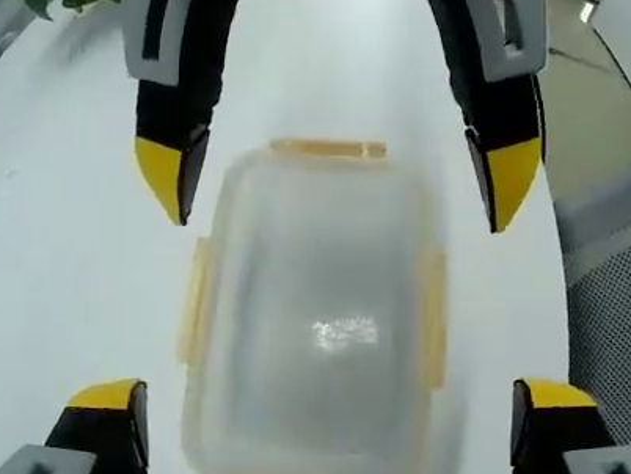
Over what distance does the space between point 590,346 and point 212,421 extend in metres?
0.290

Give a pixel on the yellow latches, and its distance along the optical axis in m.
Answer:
(435,317), 0.204 m

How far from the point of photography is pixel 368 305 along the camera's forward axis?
0.212m

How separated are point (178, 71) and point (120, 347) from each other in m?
0.213

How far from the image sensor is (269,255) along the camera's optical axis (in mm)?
231

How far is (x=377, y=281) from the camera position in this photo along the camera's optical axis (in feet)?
0.712

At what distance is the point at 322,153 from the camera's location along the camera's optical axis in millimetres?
260

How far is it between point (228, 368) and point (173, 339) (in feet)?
0.150

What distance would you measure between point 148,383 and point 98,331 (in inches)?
2.50

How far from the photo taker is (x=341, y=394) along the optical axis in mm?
191

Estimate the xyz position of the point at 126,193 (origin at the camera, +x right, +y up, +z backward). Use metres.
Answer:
(-0.171, 0.037, -0.264)

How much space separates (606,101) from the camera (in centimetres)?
131.0

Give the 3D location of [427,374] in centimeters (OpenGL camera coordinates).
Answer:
(7.0, -8.8, -19.1)

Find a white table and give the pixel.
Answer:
(40, 275)

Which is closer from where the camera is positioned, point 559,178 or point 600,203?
point 600,203

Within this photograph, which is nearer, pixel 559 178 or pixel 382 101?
pixel 382 101

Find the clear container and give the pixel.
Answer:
(313,339)

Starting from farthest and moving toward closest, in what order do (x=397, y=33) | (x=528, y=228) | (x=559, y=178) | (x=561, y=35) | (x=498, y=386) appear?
1. (x=561, y=35)
2. (x=559, y=178)
3. (x=397, y=33)
4. (x=528, y=228)
5. (x=498, y=386)

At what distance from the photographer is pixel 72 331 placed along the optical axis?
0.720 feet

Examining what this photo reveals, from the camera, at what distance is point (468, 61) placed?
3.10 inches
